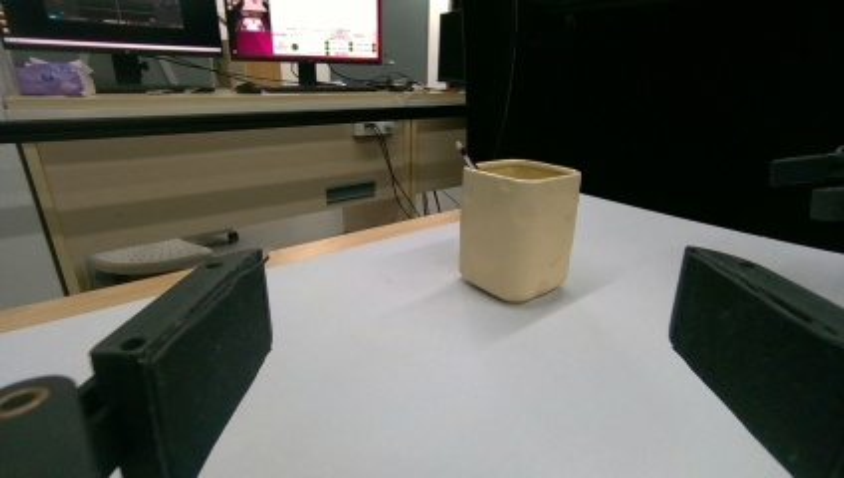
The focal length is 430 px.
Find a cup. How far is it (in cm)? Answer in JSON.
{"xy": [520, 192], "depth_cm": 33.4}
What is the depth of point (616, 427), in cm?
24.3
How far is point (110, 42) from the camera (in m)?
1.389
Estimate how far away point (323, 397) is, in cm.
26.5
